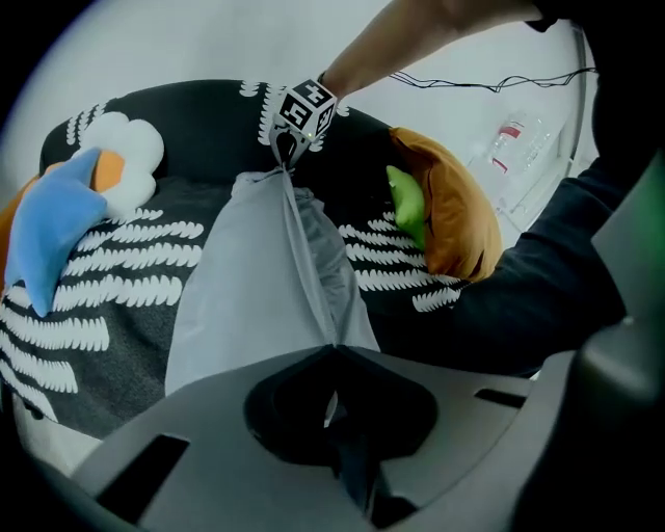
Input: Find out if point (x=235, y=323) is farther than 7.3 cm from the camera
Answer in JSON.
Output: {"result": true}
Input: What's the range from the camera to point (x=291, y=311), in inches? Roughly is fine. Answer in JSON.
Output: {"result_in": 8}
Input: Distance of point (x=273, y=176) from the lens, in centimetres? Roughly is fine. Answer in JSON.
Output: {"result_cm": 35}
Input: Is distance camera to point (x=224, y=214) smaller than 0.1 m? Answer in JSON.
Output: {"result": false}
